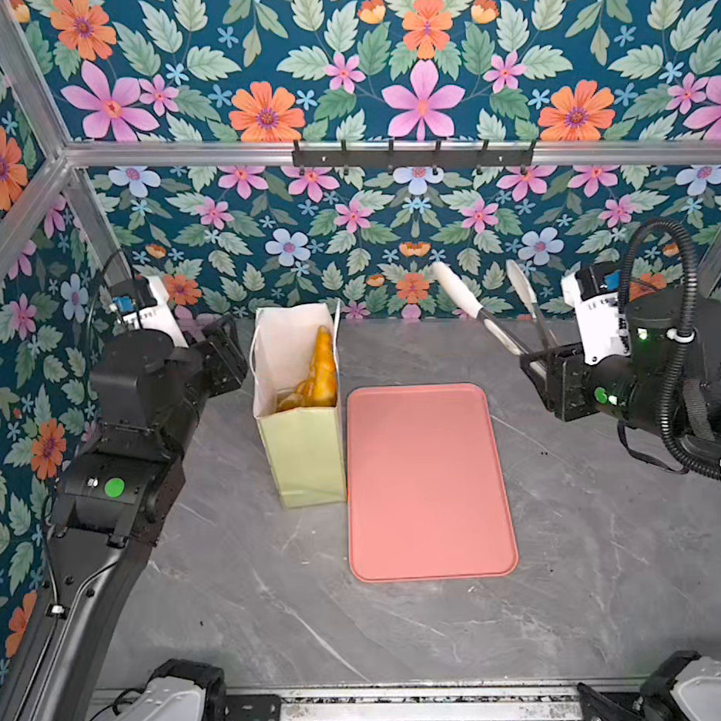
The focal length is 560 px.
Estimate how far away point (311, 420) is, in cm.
77.1
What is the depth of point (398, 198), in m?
1.036
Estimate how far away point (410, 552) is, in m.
0.907
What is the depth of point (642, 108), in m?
0.904
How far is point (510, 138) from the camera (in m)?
0.947
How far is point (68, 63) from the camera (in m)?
0.850
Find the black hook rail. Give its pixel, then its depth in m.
(343, 159), 0.937 m
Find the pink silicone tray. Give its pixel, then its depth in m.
(428, 493), 0.972 m
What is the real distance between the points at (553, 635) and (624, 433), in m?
0.443
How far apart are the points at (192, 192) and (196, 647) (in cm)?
75.9
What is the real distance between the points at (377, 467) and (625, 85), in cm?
73.5
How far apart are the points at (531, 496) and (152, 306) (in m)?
0.698
